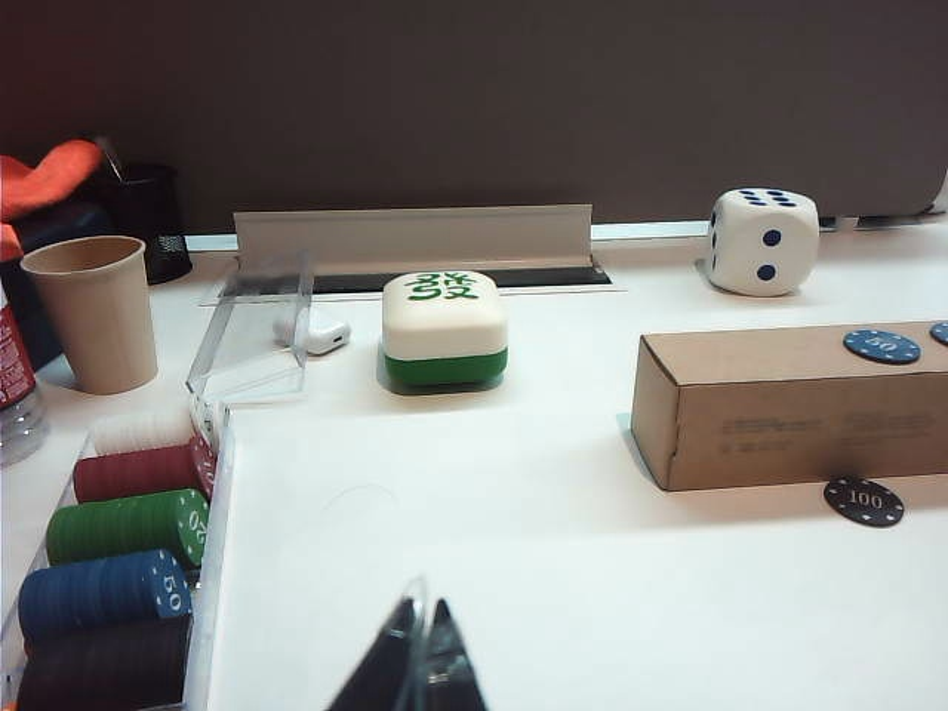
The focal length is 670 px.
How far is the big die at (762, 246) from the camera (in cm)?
63.9
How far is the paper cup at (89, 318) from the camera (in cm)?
47.0
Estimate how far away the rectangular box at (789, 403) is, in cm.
38.5
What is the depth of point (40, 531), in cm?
35.3
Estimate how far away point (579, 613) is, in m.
0.300
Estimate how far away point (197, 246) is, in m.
0.728
